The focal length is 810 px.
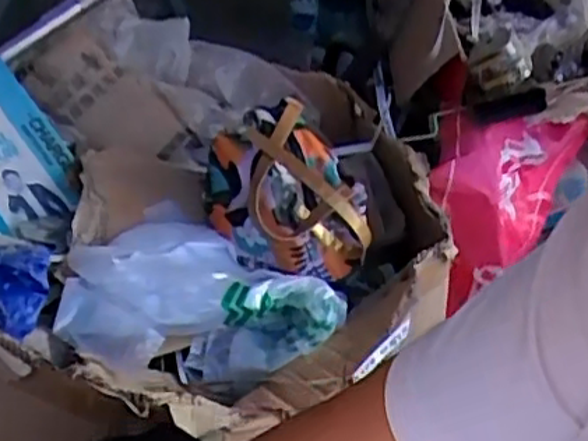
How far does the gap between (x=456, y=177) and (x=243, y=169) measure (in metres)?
0.280

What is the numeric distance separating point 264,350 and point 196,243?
0.141 meters

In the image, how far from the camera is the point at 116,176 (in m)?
1.014

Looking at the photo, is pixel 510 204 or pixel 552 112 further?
pixel 510 204

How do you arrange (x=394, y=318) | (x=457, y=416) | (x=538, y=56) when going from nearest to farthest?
1. (x=457, y=416)
2. (x=394, y=318)
3. (x=538, y=56)

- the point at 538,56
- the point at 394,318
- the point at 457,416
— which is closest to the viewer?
the point at 457,416

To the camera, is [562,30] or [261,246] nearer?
[261,246]

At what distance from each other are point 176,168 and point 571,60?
54.8 cm

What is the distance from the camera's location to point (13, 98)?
3.173 feet

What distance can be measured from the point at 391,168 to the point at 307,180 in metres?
0.212

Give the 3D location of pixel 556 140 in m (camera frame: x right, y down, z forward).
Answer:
(0.337, -0.103, 1.051)

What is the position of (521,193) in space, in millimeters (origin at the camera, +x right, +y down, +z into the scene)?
(302, -36, 1084)

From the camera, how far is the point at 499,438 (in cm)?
30.6

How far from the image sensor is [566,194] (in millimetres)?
1164

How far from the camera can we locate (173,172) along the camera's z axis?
3.546 ft

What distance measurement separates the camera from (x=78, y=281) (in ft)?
2.643

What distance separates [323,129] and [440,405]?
764 mm

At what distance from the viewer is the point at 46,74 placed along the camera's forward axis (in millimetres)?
1080

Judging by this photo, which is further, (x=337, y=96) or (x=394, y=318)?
(x=337, y=96)

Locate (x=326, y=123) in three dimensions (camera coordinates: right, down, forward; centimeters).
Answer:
(4.2, -12.7, 105.9)

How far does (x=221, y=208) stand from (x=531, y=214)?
46.2 centimetres

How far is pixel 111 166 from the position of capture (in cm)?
99.9

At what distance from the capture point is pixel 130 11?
1.138 meters
